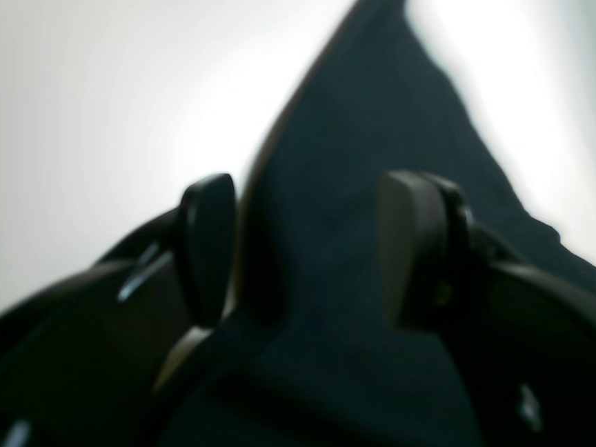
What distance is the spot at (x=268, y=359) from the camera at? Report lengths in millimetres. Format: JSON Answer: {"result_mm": 239}
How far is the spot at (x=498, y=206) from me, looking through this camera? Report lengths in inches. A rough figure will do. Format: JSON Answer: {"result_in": 16}
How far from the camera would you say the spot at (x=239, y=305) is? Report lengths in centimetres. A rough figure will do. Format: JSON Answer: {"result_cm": 23}
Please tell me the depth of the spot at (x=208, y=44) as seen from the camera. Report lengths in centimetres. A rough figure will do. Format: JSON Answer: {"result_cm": 24}
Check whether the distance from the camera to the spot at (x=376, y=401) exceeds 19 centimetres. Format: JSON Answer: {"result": true}
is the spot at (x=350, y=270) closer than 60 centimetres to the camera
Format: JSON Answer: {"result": true}
